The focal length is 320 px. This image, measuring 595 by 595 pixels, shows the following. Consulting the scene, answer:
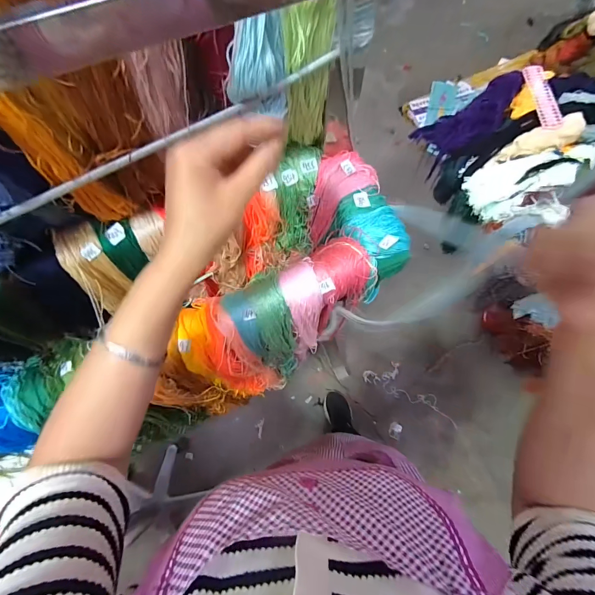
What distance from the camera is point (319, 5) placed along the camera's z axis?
31.7 centimetres

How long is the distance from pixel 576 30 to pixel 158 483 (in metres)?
2.023

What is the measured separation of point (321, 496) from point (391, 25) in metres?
2.444

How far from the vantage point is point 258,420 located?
1305mm

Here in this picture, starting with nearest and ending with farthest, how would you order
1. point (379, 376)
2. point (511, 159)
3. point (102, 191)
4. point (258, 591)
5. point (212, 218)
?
point (258, 591) → point (212, 218) → point (102, 191) → point (511, 159) → point (379, 376)

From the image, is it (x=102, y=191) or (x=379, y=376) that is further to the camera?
(x=379, y=376)

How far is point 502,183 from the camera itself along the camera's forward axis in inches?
36.88

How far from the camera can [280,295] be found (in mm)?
458

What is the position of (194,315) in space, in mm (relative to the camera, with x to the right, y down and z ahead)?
(-147, 27, 461)

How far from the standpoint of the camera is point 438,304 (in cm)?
133.2

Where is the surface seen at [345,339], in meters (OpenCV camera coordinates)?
(0.209, 0.185, 1.376)

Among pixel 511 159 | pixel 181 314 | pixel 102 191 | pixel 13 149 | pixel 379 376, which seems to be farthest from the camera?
pixel 379 376

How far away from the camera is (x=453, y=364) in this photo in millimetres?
1314

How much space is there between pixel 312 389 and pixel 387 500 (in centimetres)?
109.3

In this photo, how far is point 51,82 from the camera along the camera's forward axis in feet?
0.947

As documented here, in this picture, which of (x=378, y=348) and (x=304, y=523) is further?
(x=378, y=348)

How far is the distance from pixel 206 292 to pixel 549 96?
111.4 centimetres

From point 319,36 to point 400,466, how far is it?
1.858 ft

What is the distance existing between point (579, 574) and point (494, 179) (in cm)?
98.3

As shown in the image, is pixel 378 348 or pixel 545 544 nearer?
pixel 545 544

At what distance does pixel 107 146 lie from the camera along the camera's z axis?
0.359 meters

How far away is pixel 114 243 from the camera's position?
46.8cm

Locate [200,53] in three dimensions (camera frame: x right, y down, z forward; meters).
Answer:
(-0.092, -0.231, 0.318)
